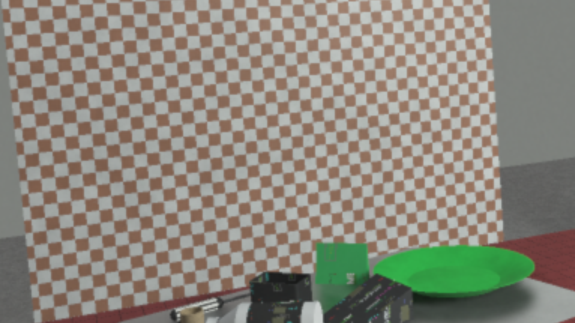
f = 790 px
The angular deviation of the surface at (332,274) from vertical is 18 degrees.
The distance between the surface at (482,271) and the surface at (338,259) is 0.219 m.
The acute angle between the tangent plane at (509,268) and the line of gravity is 68 degrees.
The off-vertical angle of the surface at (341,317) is 67 degrees.
